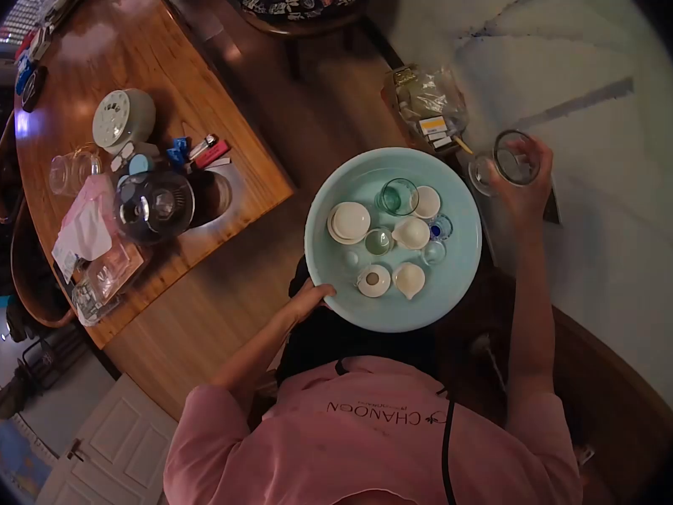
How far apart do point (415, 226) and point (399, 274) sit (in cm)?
13.7

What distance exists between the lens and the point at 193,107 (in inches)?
14.84

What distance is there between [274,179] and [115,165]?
1.020ft

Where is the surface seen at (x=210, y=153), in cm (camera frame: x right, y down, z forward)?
(-22.2, -17.5, 39.6)

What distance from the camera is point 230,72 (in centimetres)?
102.8

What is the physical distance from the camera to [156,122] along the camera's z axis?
38.4 cm

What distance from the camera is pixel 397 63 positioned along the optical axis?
94.9 cm

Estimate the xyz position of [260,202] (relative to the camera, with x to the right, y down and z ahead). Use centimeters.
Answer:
(-13.3, -8.7, 43.4)

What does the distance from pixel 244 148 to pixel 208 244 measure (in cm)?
19.1

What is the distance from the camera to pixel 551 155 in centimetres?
22.7

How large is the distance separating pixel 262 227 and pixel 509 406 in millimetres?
1212

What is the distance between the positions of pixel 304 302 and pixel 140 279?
37.3 cm

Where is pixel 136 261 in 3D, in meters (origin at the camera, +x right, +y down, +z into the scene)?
(-0.359, 0.017, 0.363)

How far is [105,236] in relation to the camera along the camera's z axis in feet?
1.05

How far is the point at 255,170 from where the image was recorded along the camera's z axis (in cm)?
41.6

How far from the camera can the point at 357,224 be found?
580 millimetres

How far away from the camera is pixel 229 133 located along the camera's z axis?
395mm

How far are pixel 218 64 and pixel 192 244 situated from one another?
1.21 metres
